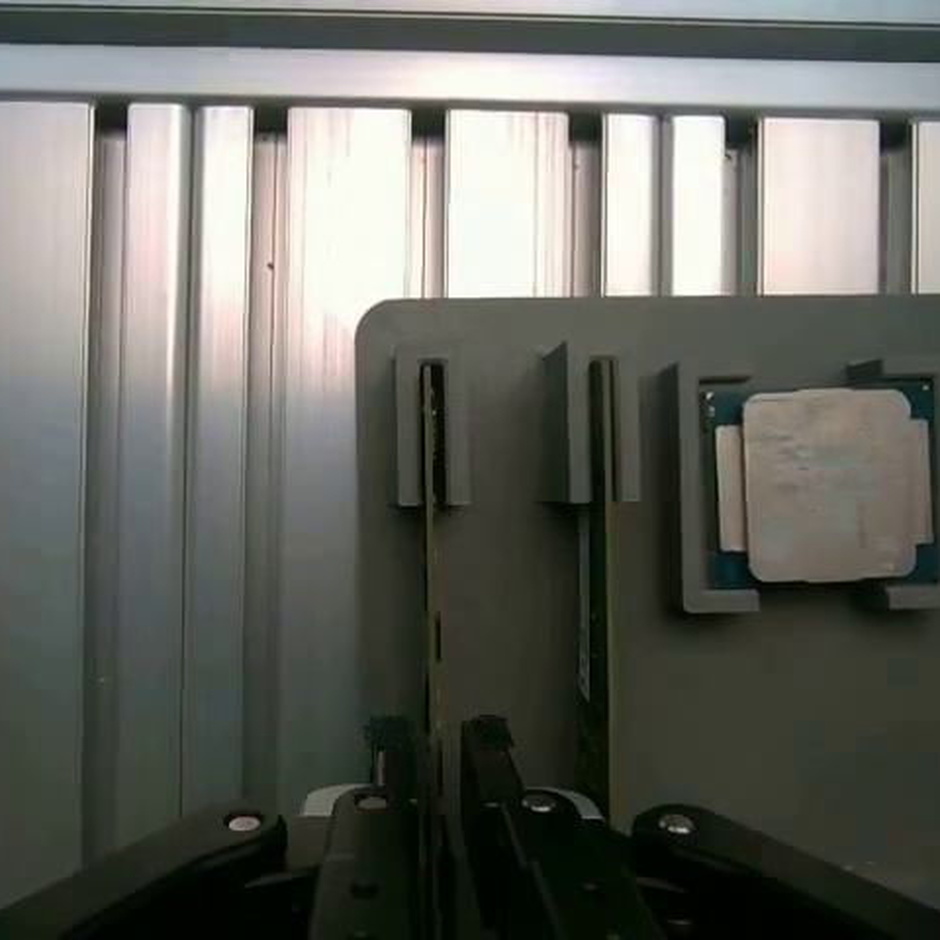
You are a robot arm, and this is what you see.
The square silver processor — how wide is it in reality? Report lengths in mm. Tell me briefly.
Looks like 42 mm.
